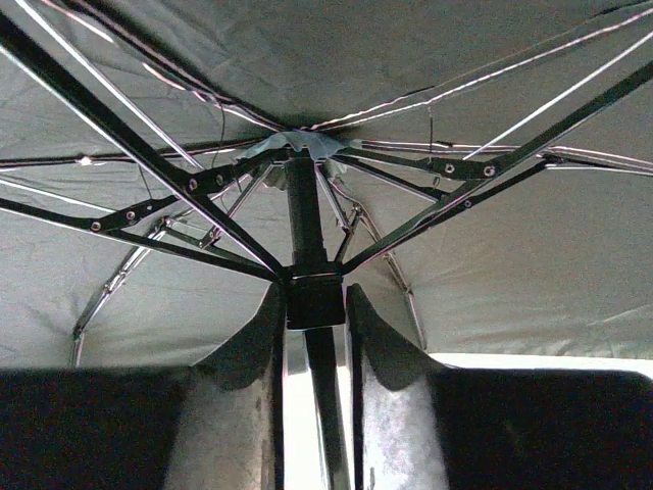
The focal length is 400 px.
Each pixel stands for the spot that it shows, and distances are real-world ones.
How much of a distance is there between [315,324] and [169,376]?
95mm

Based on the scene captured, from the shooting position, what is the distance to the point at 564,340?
1.350 feet

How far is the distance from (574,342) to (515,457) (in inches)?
17.87

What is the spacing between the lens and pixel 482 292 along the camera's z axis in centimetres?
40.2

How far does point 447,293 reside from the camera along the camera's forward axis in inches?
16.88

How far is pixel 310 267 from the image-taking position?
13.4 centimetres

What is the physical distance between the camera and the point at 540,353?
17.27 inches

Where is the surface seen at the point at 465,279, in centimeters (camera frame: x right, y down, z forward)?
(14.1, 3.3, 39.9)

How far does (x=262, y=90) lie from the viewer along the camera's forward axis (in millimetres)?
188

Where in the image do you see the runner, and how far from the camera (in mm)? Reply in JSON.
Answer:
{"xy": [313, 298], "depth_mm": 130}

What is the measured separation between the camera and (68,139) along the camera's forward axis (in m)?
0.221

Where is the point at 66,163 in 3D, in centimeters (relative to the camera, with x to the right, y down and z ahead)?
(-15.4, -4.9, 23.7)

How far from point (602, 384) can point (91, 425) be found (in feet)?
0.139

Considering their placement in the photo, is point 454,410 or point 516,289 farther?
point 516,289

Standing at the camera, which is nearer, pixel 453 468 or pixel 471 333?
pixel 453 468

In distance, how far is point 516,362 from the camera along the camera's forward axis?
456 mm

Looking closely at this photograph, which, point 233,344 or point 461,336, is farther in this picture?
point 461,336

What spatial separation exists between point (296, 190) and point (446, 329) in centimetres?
39.3
